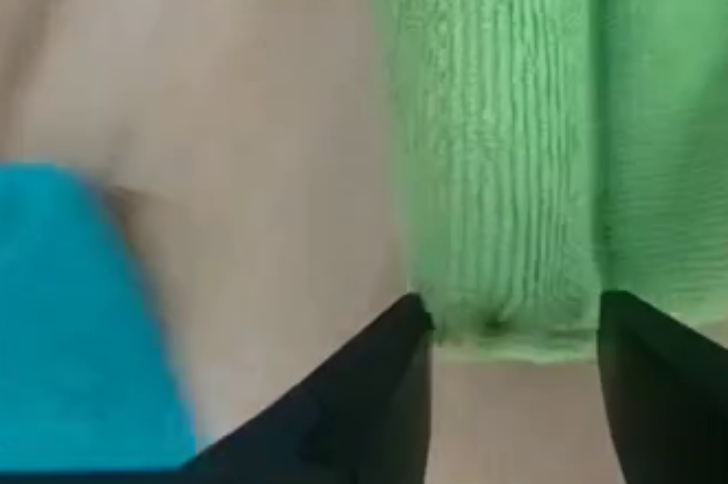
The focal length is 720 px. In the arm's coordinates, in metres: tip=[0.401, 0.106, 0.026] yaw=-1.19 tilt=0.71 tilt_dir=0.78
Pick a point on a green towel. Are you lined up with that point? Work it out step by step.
Green towel: pixel (601, 168)
Going straight down, the gripper lands at: (525, 327)
Error right in the picture ≈ 0.012 m
Error up in the picture ≈ 0.028 m
Picture right, in the arm's axes = (cos(yaw), sin(yaw)) = (cos(-1.19), sin(-1.19)) = (0.372, -0.928)
Picture up, in the arm's axes = (-sin(yaw), cos(yaw)) = (0.928, 0.372)
Move = error right · picture right + error up · picture up = 0.012 · (0.372, -0.928) + 0.028 · (0.928, 0.372) = (0.030, -0.001) m
Target = tip + move = (0.401, 0.106) + (0.030, -0.001) = (0.431, 0.105) m
Length of the move = √(0.030² + (-0.001)²) = 0.030 m
Lined up (within 0.02 m)? 0.030 ≥ 0.02, so no
